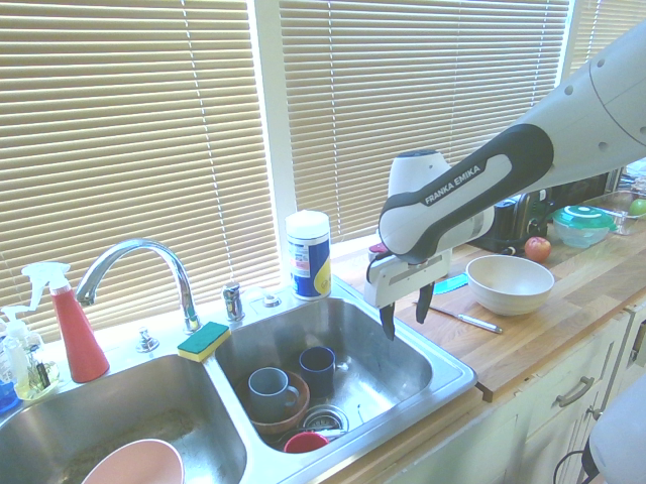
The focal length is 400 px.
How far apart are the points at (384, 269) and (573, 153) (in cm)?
33.7
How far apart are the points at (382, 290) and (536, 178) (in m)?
0.328
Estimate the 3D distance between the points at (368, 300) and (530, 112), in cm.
38.4
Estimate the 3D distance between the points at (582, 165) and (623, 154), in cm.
3.3
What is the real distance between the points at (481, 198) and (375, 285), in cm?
26.9
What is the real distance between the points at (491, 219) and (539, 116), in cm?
20.3
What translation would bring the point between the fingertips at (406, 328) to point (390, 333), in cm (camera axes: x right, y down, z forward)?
-3.8, 0.1, -3.8
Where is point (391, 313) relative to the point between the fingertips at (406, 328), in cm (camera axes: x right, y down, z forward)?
-4.0, -4.1, -6.2
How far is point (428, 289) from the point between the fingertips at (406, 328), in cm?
8.8
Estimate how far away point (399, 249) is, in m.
0.541
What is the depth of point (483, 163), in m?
0.430
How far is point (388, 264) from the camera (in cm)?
67.2
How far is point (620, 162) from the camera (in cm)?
39.0
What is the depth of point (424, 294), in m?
0.773
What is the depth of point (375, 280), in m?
0.662
